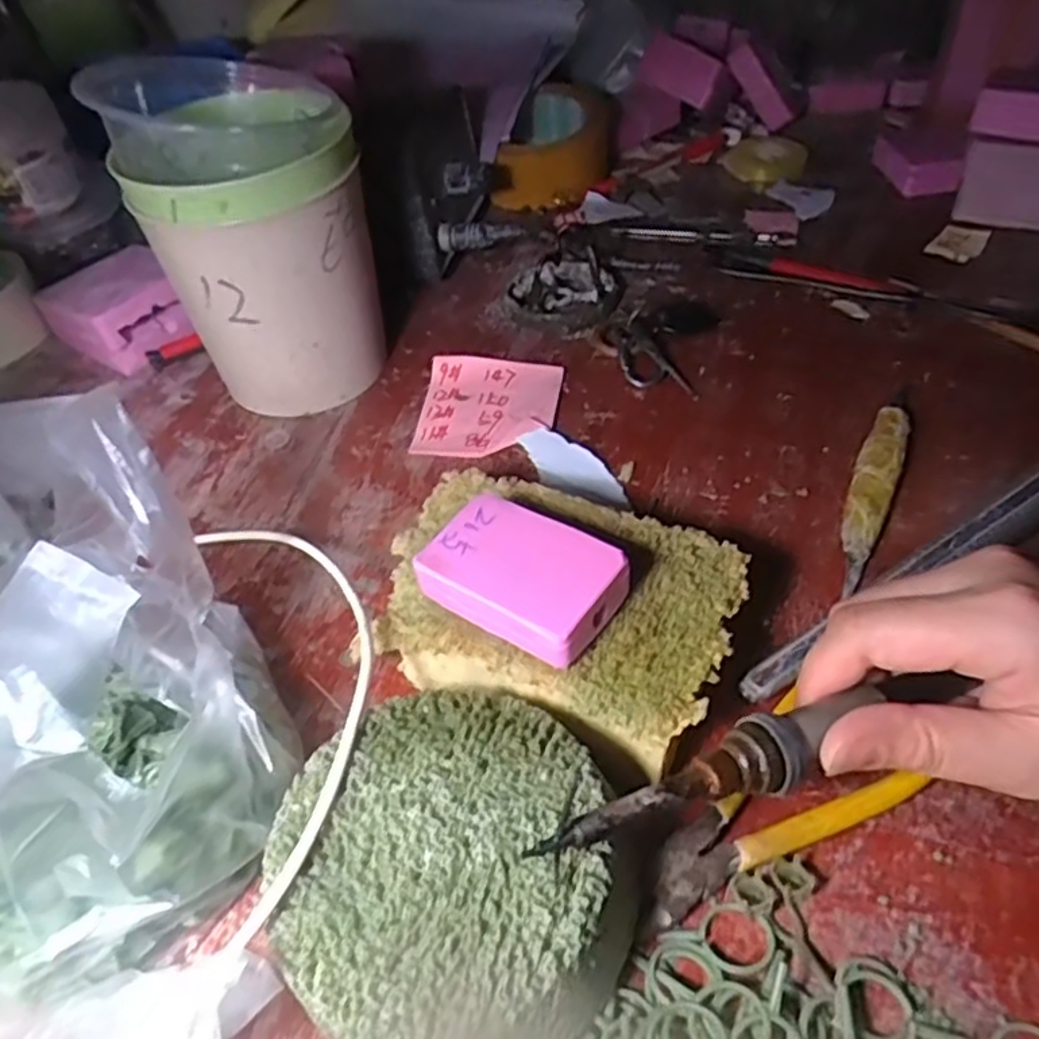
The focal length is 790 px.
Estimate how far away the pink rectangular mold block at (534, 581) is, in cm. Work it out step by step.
Opposite edges: (437, 532), (609, 622)
Real span ≈ 6.9 cm
Apparent span = √((609 - 437)² + (622 - 532)²) = 194 px
Depth = focal length × real span / apparent span = 790 × 6.9 / 194 = 28.1 cm
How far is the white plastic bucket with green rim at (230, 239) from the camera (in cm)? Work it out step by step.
Opposite edges: (207, 97), (356, 397)
Real span ≈ 17.7 cm
Apparent span = √((356 - 207)² + (397 - 97)²) = 335 px
Depth = focal length × real span / apparent span = 790 × 17.7 / 335 = 41.7 cm
